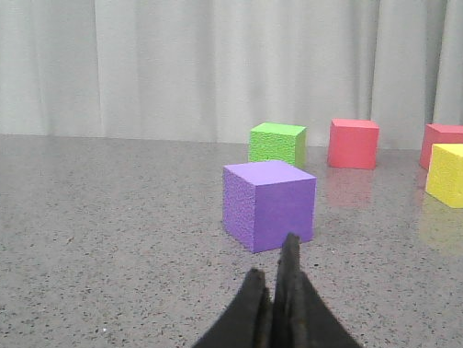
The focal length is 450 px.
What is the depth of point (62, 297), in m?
0.295
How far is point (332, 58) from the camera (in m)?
0.722
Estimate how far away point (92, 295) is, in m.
0.301
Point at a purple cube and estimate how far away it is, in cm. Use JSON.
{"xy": [268, 195], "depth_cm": 35.9}
